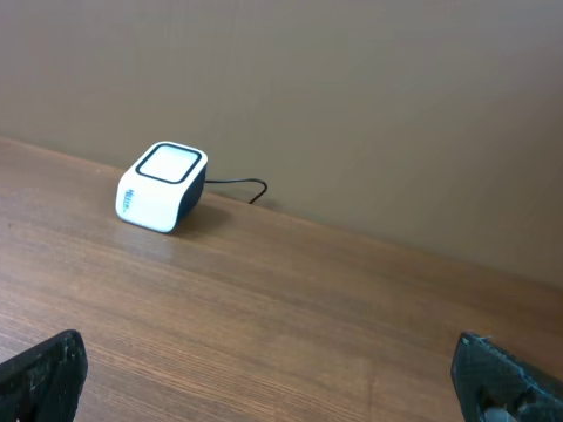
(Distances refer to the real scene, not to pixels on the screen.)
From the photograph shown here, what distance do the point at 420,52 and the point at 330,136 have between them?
0.172m

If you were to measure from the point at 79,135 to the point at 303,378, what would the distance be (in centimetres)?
59.3

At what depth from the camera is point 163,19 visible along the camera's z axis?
58.3 cm

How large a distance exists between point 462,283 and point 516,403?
21.18 inches

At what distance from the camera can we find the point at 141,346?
329 mm

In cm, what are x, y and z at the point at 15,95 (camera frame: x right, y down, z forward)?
(-48.6, -21.2, 67.5)

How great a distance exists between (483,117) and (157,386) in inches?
21.35

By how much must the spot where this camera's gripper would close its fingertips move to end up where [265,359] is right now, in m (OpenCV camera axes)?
(-0.012, 0.102, 0.254)

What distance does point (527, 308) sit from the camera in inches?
20.97

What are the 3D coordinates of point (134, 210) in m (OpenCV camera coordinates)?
(-0.197, -0.001, 0.501)

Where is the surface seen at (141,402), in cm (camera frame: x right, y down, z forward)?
(-10.6, 14.4, 28.2)

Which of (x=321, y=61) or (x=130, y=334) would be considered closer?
(x=130, y=334)

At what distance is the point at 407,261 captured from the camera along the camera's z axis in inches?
22.96

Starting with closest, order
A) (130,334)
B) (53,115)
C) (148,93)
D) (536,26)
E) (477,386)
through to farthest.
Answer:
(477,386) → (130,334) → (536,26) → (148,93) → (53,115)

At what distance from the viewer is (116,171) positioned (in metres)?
0.660

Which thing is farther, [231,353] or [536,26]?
[536,26]

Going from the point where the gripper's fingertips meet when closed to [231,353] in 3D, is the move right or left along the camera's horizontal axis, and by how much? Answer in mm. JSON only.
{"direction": "left", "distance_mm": 42}

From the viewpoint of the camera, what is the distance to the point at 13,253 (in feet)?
1.317

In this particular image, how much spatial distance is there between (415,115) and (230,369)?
0.444 m

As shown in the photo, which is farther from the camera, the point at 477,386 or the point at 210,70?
the point at 210,70

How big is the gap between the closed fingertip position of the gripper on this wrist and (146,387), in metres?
0.247

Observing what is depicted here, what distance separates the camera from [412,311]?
469 mm

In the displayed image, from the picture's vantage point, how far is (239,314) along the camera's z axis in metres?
0.394

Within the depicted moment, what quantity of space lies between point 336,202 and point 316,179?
5.1 centimetres

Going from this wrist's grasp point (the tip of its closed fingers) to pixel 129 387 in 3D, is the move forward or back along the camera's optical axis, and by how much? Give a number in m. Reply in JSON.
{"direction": "forward", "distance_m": 0.196}

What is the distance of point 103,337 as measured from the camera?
329 mm

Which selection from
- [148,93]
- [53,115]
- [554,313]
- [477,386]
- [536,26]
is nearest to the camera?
[477,386]
